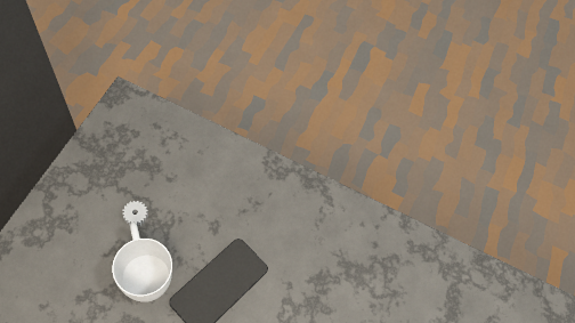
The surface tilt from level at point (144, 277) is 0 degrees.
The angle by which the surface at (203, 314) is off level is 0 degrees.
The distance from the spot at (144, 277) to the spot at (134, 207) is 11 cm.
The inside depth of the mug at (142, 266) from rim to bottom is 6 cm.
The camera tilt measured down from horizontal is 62 degrees.
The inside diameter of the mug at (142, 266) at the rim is 8 cm.
